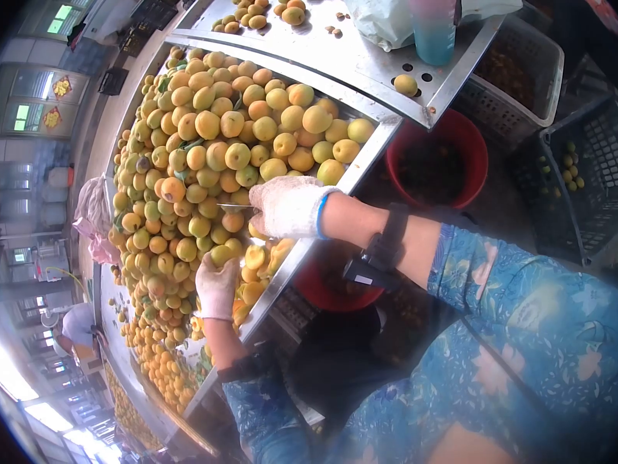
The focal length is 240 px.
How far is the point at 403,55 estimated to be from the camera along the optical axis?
32.1 centimetres

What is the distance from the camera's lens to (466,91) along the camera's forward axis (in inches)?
17.18

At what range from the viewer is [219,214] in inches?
18.06

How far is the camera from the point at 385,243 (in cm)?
23.1

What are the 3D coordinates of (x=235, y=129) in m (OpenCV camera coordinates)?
(-0.127, -0.172, 0.365)

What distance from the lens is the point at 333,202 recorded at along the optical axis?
9.72 inches

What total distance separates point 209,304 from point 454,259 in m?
0.330

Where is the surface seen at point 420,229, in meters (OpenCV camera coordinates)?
(0.114, -0.003, 0.227)

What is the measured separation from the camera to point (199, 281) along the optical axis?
1.165 feet

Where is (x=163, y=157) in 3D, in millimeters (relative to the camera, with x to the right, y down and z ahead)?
(-296, -147, 401)

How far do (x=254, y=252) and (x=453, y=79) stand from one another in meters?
0.461

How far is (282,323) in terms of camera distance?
0.617 m

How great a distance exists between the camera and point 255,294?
1.462 ft

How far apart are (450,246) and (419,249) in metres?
0.034

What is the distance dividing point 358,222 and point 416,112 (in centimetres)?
19.4

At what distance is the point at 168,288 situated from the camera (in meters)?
0.521

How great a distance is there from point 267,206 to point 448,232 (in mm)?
204
